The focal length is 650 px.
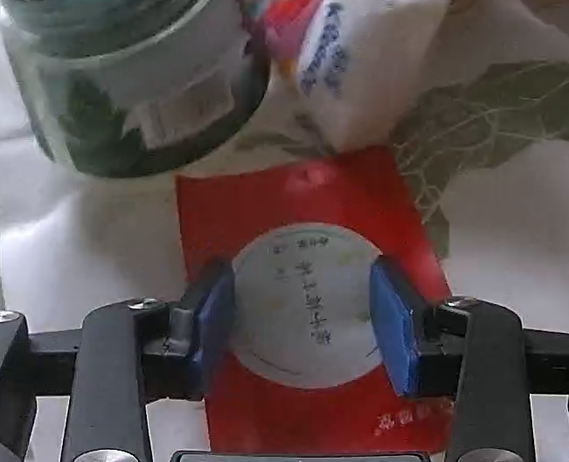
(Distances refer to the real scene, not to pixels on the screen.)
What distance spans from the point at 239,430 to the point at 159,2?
10.9 centimetres

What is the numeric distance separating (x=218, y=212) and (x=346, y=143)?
4.4 cm

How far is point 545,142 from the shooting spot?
0.190 meters

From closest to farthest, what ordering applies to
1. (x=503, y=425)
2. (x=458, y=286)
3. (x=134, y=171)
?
(x=503, y=425), (x=458, y=286), (x=134, y=171)

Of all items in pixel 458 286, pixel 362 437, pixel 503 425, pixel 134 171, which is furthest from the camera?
pixel 134 171

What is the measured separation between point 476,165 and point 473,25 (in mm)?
71

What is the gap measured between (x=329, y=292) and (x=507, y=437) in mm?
89

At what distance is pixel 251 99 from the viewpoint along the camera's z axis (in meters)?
0.199

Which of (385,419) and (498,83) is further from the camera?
(498,83)

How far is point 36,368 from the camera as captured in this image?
3.74 inches

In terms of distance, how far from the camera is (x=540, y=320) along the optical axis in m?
0.158

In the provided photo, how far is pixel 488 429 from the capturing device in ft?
0.235

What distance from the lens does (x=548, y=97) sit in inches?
7.93

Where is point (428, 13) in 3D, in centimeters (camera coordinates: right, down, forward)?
(4.0, -5.9, 17.0)

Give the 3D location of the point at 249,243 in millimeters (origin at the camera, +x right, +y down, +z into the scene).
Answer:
(-9, 3, 178)

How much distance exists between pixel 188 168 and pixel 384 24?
7.4 cm

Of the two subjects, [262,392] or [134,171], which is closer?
[262,392]

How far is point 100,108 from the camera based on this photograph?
174mm

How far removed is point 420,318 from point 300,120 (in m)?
0.116

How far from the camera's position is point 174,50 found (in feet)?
0.561

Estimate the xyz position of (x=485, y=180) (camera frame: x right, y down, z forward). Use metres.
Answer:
(0.059, -0.014, 0.185)

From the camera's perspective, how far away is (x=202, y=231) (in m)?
0.183

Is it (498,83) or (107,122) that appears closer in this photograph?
(107,122)
